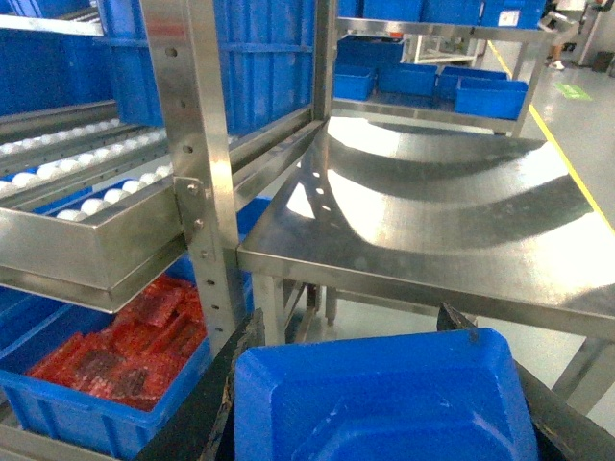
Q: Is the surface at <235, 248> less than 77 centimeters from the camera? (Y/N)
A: Y
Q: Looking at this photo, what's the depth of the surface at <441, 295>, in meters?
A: The camera is 0.499 meters from the surface at <441, 295>.
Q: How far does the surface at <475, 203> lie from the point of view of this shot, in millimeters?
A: Roughly 689 millimeters from the viewpoint.
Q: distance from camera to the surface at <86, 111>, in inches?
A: About 34.4 inches.
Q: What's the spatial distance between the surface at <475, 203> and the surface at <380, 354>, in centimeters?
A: Estimated: 68.5 centimeters.
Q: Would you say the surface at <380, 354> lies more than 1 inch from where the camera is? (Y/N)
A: Y
